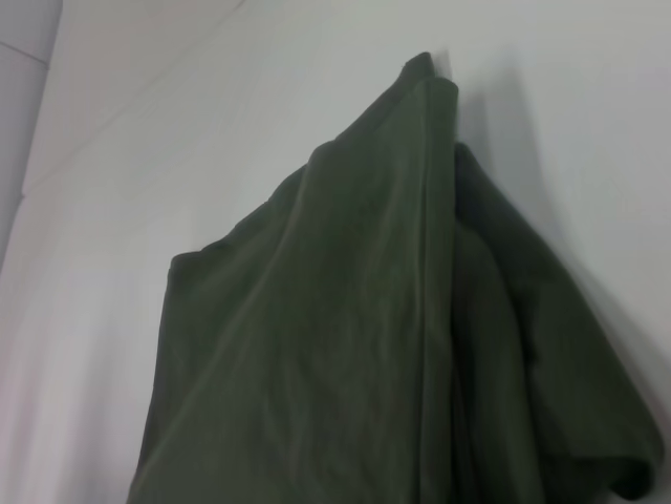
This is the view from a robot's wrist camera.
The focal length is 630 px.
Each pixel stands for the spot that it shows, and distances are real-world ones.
Say how far the spot at (x=129, y=148) is from the spot at (x=574, y=429).
=> Approximately 54 centimetres
How far away from the viewer does the spot at (x=265, y=124) sit?
=> Approximately 45 centimetres
At what distance from the camera does the spot at (x=618, y=121) appear?
=> Approximately 25 centimetres
